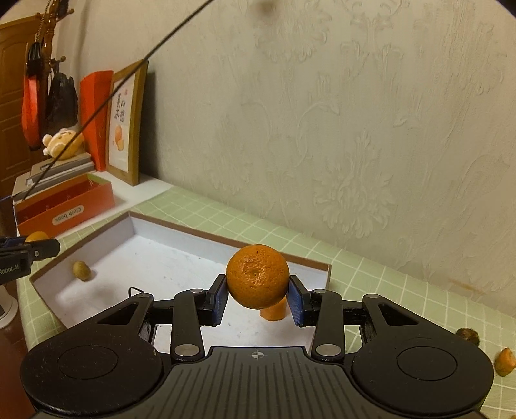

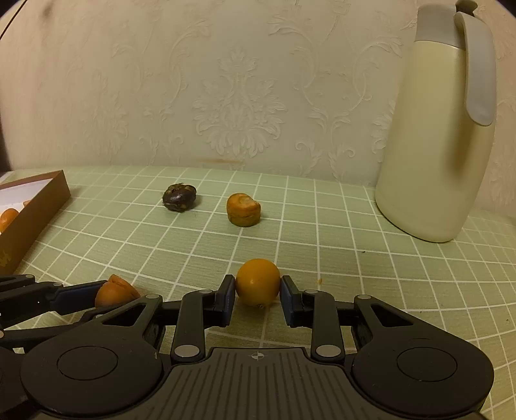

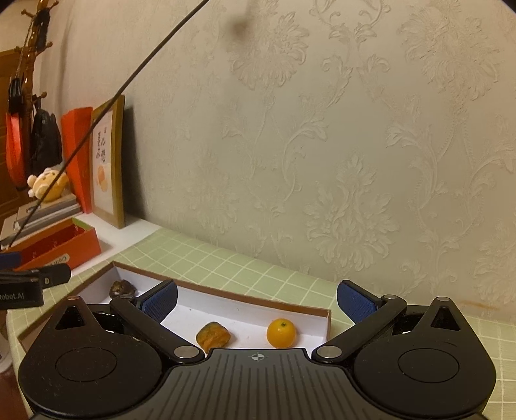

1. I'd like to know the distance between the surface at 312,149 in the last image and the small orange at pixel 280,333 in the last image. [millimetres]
240
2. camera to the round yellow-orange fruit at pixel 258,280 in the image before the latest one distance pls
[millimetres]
137
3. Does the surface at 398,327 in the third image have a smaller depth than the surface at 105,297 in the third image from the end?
Yes
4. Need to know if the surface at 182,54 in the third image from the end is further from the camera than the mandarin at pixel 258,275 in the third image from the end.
Yes
